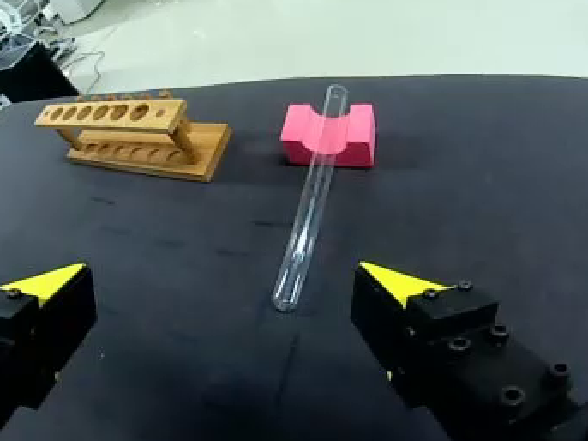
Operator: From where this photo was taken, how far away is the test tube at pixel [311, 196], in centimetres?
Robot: 31.4
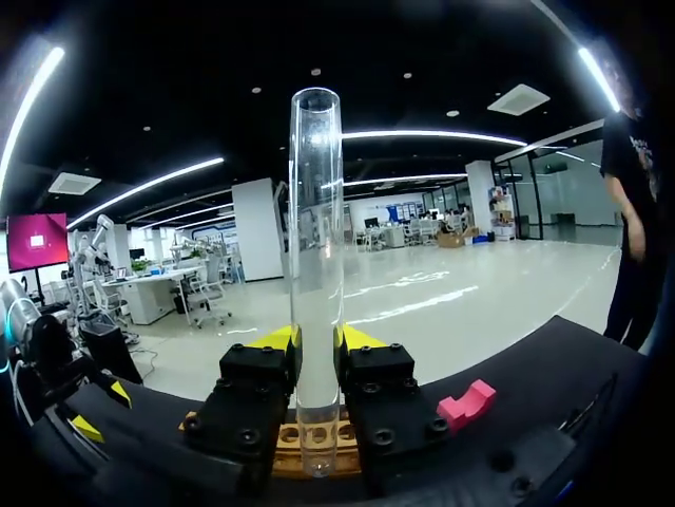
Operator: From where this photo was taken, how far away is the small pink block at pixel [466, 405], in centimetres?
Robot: 19.3
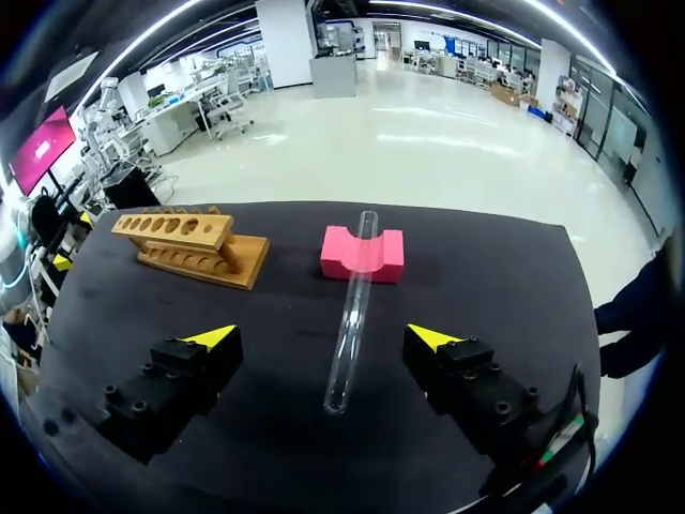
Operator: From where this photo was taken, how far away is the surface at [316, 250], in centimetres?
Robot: 26.6
